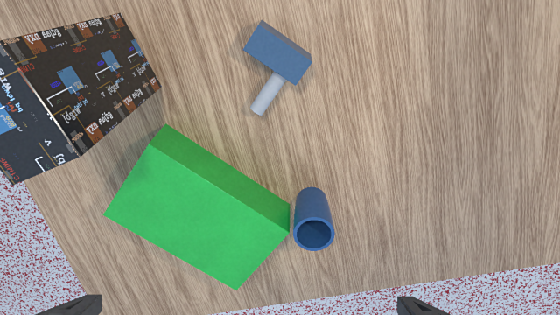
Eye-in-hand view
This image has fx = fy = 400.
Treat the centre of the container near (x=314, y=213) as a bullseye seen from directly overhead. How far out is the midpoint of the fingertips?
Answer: 7.3 in
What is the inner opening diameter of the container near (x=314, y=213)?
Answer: 1.6 in
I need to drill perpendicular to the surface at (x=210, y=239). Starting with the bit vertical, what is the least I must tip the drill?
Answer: 0°
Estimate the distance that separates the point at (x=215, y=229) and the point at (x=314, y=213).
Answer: 4.9 in
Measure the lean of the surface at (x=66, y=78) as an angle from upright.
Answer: 0°
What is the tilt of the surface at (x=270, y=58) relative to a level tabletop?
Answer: 0°
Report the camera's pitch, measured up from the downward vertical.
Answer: 25°
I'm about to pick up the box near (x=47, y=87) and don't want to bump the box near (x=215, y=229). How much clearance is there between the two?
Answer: 1.7 in
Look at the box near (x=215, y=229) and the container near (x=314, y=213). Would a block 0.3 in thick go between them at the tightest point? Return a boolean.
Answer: false
